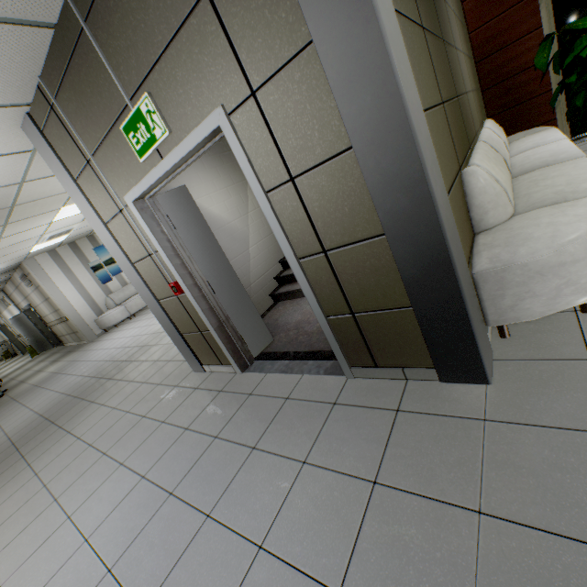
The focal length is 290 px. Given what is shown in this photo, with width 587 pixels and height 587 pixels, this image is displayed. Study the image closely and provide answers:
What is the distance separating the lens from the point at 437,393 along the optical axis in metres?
1.94

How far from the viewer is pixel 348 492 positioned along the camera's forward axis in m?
1.63

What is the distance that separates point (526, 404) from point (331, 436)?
116 cm

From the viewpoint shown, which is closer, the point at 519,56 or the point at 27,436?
the point at 27,436

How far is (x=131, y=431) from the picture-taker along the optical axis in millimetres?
3359

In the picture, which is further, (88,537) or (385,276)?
(88,537)

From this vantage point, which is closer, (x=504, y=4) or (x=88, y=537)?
(x=88, y=537)

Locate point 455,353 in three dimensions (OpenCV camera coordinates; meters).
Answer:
(1.01, 0.37, 1.83)

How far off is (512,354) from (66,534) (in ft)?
11.9

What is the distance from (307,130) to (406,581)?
2147 millimetres

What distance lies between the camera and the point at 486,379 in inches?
71.3

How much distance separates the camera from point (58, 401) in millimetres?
5770

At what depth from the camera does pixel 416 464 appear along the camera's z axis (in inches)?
62.9

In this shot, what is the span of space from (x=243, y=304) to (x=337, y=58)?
8.54 ft

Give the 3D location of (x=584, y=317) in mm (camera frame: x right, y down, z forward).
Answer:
(1923, 161, 1938)

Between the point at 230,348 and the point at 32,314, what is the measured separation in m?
14.9

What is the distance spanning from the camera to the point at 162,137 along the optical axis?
2.11 metres

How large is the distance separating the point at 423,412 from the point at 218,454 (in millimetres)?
1611

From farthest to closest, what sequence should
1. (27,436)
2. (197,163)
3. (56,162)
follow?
(27,436) > (197,163) > (56,162)

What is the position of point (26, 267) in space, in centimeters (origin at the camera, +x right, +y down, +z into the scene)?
(-872, -85, 957)

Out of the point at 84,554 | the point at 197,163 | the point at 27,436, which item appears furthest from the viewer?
the point at 27,436

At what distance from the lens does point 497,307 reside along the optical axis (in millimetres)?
1952

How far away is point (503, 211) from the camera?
2260mm
